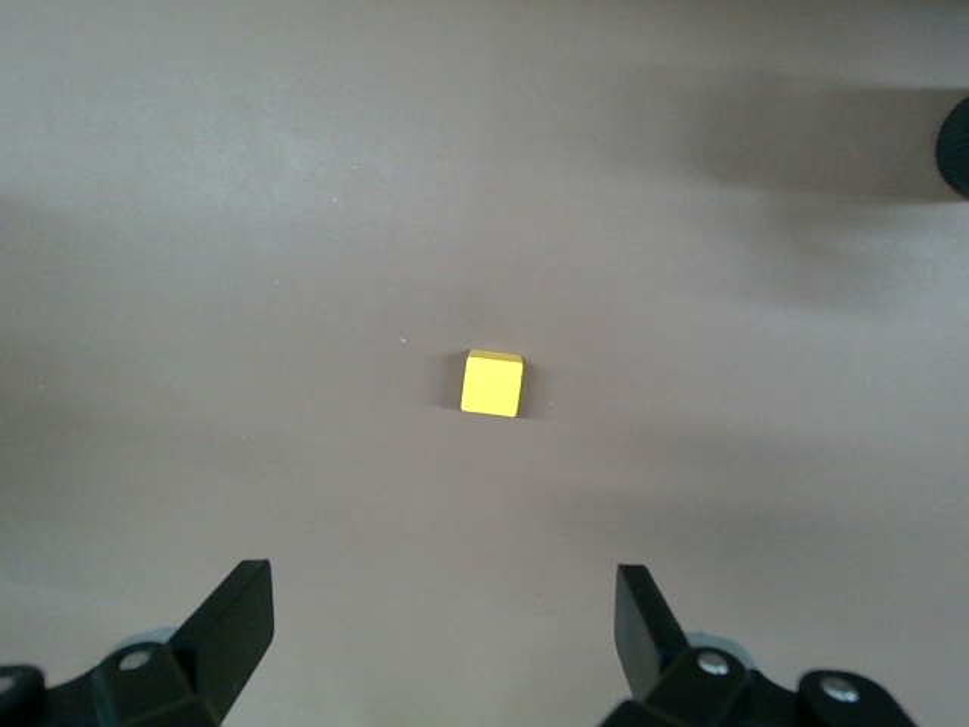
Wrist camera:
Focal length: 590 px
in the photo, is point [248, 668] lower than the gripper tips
Yes.

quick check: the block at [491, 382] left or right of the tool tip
Right.

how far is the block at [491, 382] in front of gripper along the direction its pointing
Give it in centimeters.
Approx. 35.4 cm.

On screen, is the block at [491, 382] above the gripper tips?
Yes.

